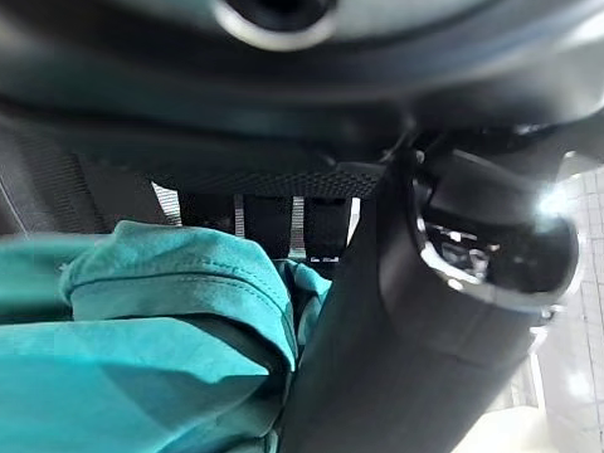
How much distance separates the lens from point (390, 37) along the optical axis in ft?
0.180

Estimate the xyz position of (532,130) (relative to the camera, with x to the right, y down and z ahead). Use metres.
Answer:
(0.039, -0.016, 0.066)

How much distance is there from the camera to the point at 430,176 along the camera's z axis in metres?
0.067

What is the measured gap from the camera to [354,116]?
0.213ft

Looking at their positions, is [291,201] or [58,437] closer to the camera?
[58,437]

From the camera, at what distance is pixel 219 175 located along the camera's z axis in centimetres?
8.7

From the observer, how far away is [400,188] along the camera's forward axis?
67 mm

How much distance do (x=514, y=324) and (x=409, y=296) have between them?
0.018 meters

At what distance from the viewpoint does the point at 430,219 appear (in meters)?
0.069

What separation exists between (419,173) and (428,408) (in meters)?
0.045

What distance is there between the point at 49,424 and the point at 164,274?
0.044 meters

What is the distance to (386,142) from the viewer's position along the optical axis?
0.070 m

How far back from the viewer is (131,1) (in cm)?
5.3

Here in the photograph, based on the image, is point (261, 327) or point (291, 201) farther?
point (291, 201)

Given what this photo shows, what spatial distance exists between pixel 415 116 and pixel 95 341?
79 mm

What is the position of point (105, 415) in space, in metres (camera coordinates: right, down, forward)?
(-0.045, 0.043, 0.084)

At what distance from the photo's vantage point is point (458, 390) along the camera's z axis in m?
0.067

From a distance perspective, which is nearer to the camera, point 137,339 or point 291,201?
point 137,339

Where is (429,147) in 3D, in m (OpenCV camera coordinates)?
(0.023, -0.014, 0.069)

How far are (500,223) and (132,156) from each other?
7.0 cm
